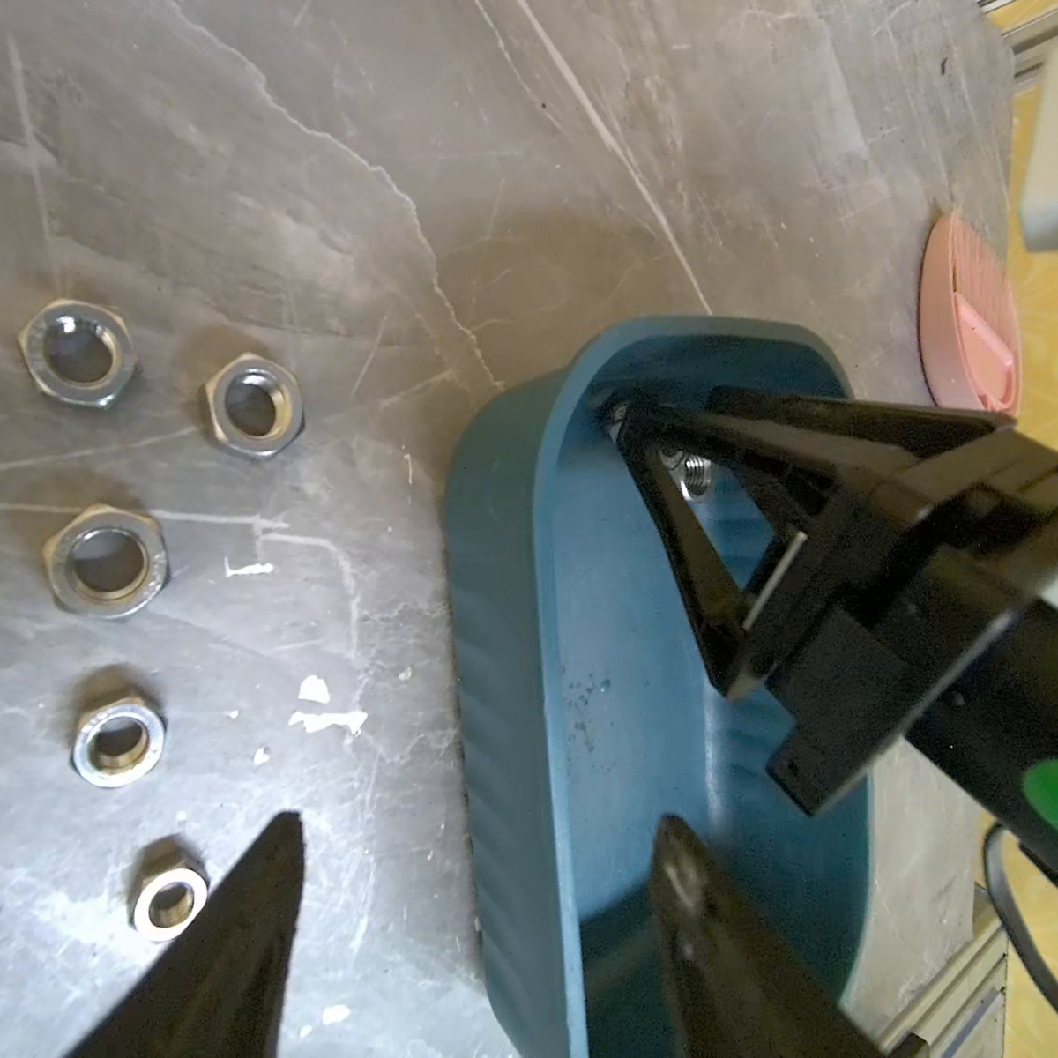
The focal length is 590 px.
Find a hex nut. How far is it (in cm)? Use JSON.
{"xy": [120, 729], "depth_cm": 14.6}
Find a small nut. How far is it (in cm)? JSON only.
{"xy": [255, 402], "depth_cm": 16.2}
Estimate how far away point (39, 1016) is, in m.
0.140
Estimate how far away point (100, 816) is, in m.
0.146
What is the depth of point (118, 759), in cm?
14.5
